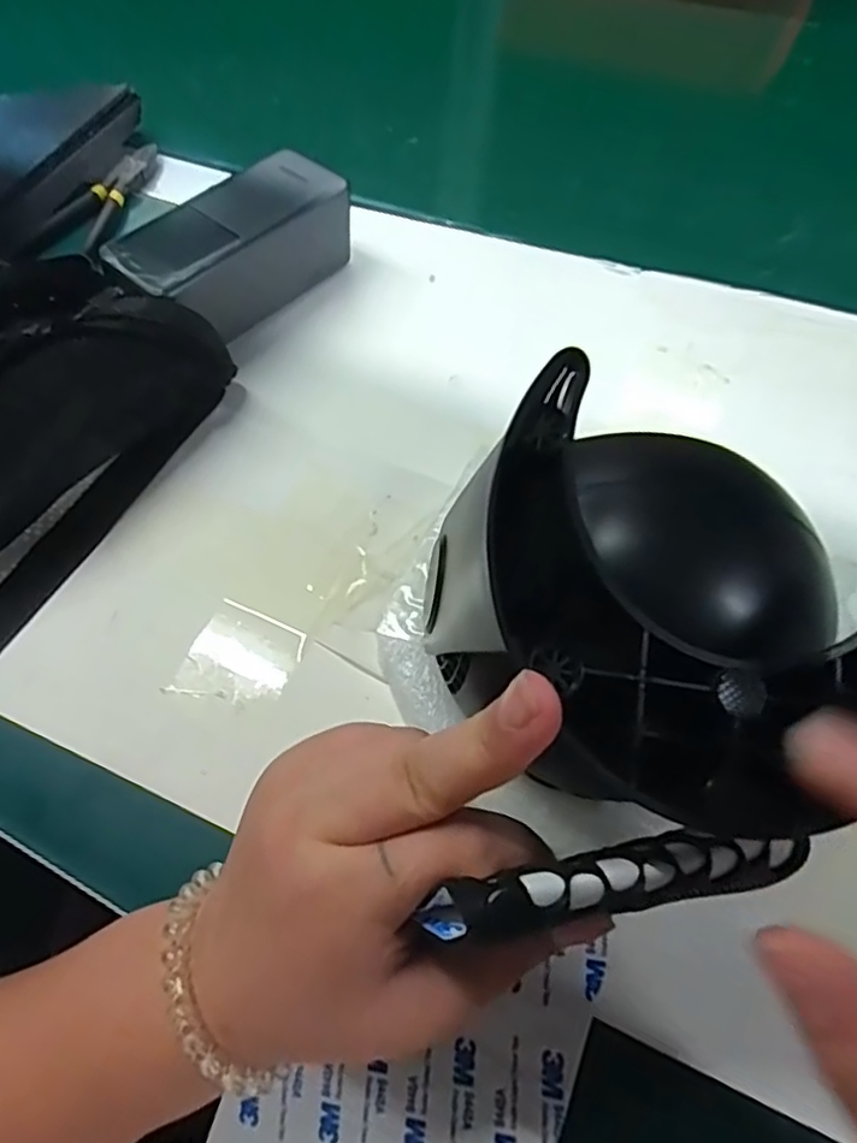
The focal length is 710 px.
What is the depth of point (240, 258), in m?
0.348
